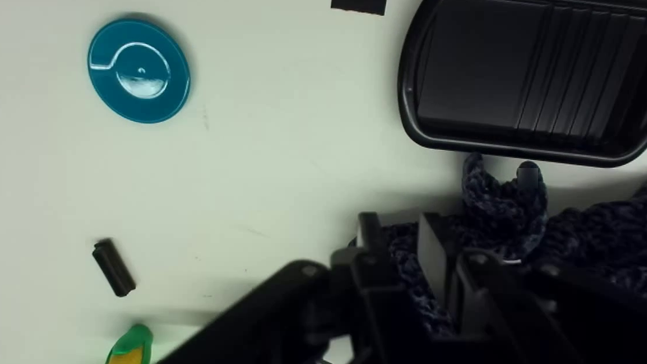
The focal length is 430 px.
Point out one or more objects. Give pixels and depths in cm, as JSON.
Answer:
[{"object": "black tray", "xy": [537, 71], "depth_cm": 40.4}, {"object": "blanket", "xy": [595, 239], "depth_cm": 43.3}]

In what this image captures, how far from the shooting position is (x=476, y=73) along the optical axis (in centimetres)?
40.6

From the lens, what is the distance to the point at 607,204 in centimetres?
45.1

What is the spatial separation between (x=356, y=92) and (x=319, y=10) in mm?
83

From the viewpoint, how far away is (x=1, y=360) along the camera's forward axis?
56.1 cm

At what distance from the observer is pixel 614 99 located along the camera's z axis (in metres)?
0.413

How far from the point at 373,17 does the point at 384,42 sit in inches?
0.95

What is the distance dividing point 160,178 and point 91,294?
188mm

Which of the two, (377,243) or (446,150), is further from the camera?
(446,150)

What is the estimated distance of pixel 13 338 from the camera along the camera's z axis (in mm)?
546

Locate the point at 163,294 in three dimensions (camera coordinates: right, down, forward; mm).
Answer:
(-196, 137, 516)

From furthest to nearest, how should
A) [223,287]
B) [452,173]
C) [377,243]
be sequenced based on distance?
[223,287], [452,173], [377,243]

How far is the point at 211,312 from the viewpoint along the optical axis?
1.718ft

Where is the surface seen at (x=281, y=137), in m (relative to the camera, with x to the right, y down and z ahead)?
(-0.043, -0.046, 0.439)

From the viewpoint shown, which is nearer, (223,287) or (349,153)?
(349,153)

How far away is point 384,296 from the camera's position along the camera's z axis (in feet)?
0.332

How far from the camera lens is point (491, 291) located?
4.10 inches

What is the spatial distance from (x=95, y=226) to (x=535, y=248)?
0.477 m
